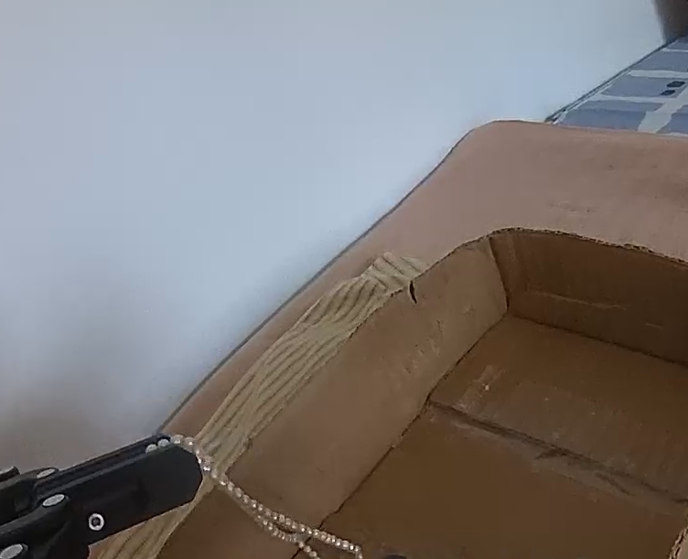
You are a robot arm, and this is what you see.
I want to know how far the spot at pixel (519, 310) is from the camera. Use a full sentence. From the lens, the spot at pixel (519, 310) is about 32.1 cm away.
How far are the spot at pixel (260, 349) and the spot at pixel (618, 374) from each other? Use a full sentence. The spot at pixel (260, 349) and the spot at pixel (618, 374) sit about 26.6 cm from each other.
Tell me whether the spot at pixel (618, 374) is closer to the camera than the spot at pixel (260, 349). yep
